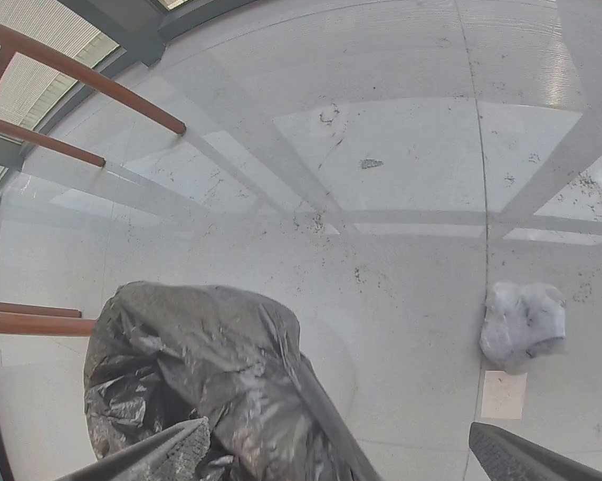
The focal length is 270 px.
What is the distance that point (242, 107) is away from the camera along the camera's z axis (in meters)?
0.531

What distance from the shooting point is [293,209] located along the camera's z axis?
42.8 cm

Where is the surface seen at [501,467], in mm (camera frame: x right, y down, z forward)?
(60, 67, 50)

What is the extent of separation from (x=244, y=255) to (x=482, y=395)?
40.4cm

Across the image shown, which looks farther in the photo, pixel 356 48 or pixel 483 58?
pixel 356 48

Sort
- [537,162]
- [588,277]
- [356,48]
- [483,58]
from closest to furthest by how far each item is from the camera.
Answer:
[588,277] < [537,162] < [483,58] < [356,48]

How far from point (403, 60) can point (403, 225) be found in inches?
11.78

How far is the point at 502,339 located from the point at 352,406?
0.215 meters

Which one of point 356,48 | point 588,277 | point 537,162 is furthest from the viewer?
point 356,48

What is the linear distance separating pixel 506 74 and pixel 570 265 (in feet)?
1.034

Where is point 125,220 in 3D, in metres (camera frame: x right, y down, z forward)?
(-0.416, -0.061, 0.612)

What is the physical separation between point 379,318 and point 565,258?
0.267 m

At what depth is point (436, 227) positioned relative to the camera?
336 millimetres

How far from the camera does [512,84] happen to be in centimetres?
33.2

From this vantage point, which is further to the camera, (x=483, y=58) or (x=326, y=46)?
(x=326, y=46)

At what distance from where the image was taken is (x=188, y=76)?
0.647m

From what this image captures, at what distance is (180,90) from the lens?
2.111ft

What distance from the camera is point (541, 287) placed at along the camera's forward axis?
21.7cm

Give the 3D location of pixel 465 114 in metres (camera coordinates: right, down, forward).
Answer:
(0.234, -0.199, 0.353)

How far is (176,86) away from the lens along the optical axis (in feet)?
2.156

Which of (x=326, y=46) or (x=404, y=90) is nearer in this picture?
(x=404, y=90)

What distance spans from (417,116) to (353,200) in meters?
0.165

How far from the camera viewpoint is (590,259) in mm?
238
